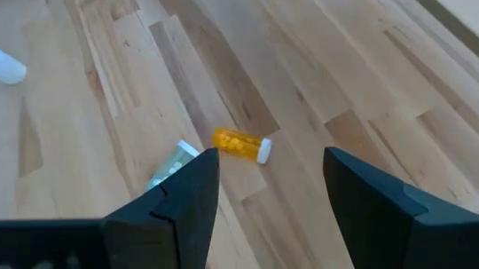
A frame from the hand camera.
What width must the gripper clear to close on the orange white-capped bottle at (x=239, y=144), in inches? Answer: 1.0
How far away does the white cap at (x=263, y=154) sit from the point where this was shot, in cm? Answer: 30.9
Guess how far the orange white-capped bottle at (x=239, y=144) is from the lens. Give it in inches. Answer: 12.5
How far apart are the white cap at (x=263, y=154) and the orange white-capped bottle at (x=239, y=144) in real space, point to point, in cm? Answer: 2.9
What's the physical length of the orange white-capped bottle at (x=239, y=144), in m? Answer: 0.064
